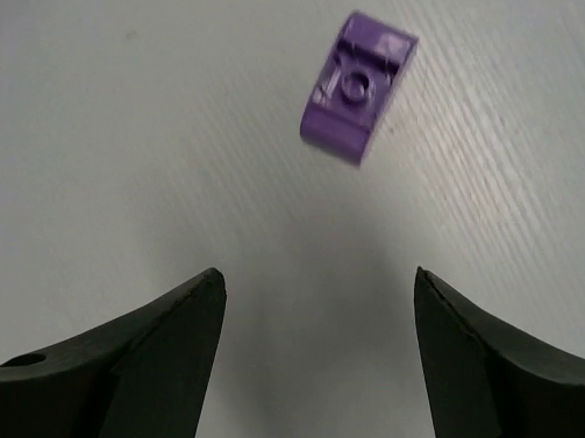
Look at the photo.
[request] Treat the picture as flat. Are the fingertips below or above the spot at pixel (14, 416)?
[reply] above
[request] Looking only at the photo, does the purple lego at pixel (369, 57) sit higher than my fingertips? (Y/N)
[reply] Y
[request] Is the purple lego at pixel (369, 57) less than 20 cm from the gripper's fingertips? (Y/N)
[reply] Y
